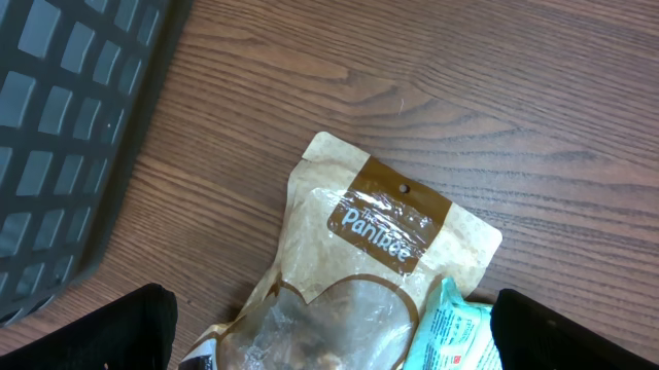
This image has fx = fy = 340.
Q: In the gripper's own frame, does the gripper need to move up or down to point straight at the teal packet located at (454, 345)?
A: Shift down.
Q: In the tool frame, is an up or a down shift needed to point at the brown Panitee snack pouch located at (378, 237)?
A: Shift down.
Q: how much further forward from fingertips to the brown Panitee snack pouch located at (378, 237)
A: 12.2cm from the fingertips.
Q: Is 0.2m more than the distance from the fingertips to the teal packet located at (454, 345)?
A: yes
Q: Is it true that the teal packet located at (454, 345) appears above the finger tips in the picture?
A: No.
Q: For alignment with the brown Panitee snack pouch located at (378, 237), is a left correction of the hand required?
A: no
